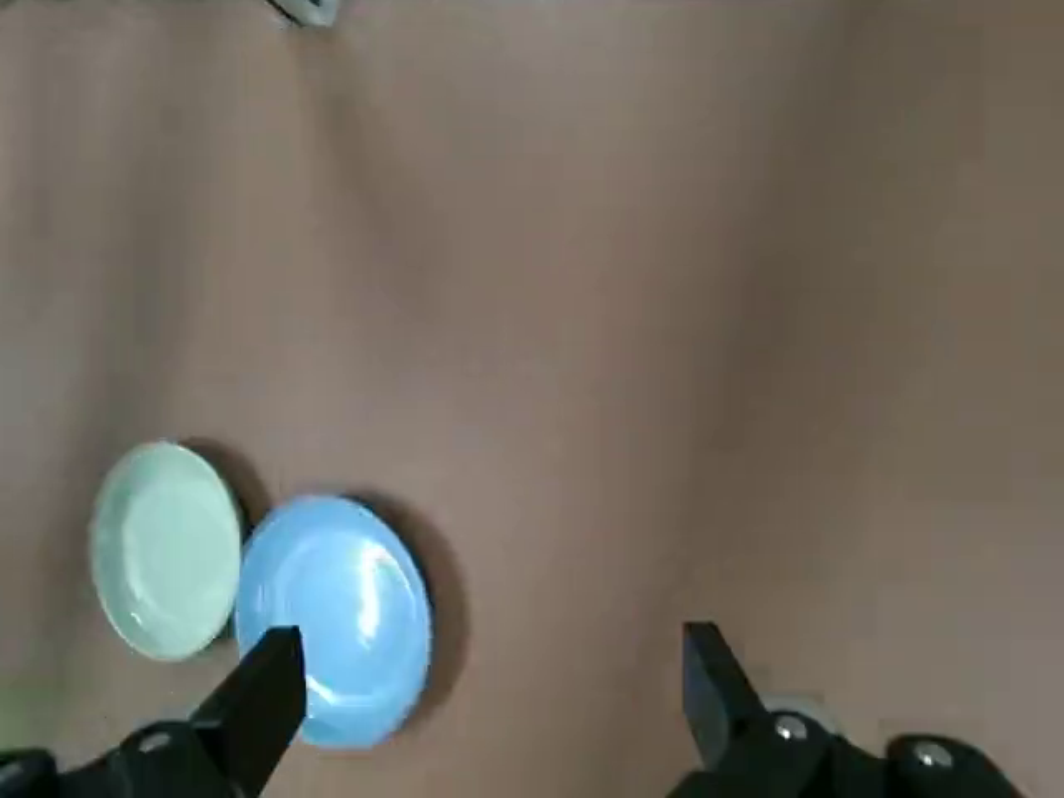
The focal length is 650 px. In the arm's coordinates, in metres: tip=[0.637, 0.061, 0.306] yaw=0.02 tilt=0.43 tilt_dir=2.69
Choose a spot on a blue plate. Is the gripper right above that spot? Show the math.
Blue plate: at (326, 569)
Going straight down, the gripper lands at: (691, 511)
Offset right in the picture ≈ -0.302 m
Offset up in the picture ≈ -0.055 m
Picture right, in the arm's axes = (cos(yaw), sin(yaw)) = (cos(0.02), sin(0.02)) = (1.000, 0.020)
Picture up, in the arm's axes = (-sin(yaw), cos(yaw)) = (-0.020, 1.000)
Move = offset right × picture right + offset up × picture up = -0.302 × (1.000, 0.020) + (-0.055) × (-0.020, 1.000) = (-0.301, -0.061) m
Goal = tip + move = (0.637, 0.061) + (-0.301, -0.061) = (0.336, 0.000) m
Length of the move = √((-0.301)² + (-0.061)²) = 0.307 m
Lined up (within 0.02 m)? 0.307 ≥ 0.02, so no
